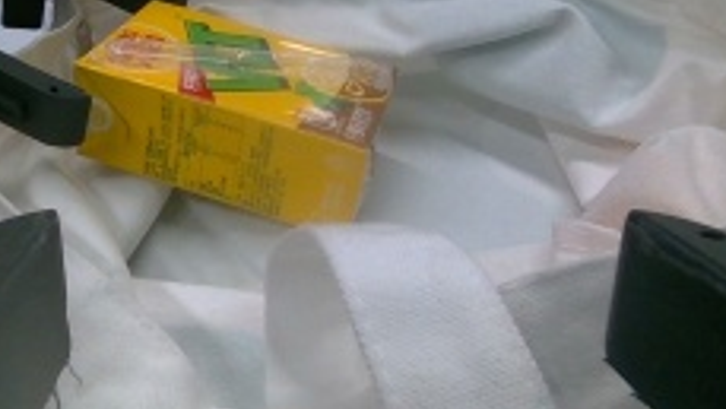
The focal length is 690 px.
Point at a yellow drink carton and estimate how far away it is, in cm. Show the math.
Pixel: (236, 115)
Endpoints: (76, 66), (367, 153)
Apparent size = √((367 - 76)² + (153 - 66)²) = 304 px
Real size ≈ 10.4 cm
Distance from the camera = focal length · real size / apparent size = 690 · 10.4 / 304 = 23.6 cm
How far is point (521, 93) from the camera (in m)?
0.260
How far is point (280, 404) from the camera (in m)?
0.148
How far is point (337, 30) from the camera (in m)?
0.299
